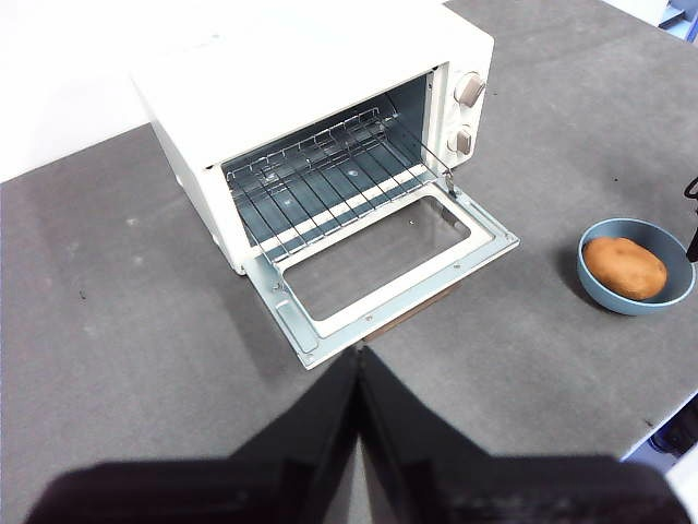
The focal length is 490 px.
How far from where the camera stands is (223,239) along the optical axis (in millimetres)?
547

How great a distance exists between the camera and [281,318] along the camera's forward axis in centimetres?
53.3

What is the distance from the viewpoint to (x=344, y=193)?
658 mm

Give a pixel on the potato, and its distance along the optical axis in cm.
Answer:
(624, 268), 54.0 cm

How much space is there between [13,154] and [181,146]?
43.0 centimetres

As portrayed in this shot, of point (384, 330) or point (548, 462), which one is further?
point (384, 330)

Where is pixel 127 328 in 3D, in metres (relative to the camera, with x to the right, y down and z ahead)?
(-0.271, 0.077, 0.586)

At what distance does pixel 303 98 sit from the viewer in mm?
494

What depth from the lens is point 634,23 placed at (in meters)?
0.91

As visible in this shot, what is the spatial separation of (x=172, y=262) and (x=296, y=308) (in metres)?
0.20

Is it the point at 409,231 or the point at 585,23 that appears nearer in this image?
the point at 409,231

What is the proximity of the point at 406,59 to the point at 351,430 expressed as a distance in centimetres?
48.7

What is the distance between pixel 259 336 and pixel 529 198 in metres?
0.40

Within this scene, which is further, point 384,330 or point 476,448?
point 384,330

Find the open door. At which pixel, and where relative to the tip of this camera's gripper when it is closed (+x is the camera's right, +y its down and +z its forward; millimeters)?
(382, 263), offset (31, -29, 502)

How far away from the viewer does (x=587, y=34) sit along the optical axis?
35.27 inches

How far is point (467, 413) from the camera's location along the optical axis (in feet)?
1.68

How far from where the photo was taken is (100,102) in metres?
0.75

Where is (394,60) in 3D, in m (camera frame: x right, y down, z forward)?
(0.039, -0.213, 0.523)

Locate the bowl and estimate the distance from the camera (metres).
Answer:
(611, 293), 0.524 metres
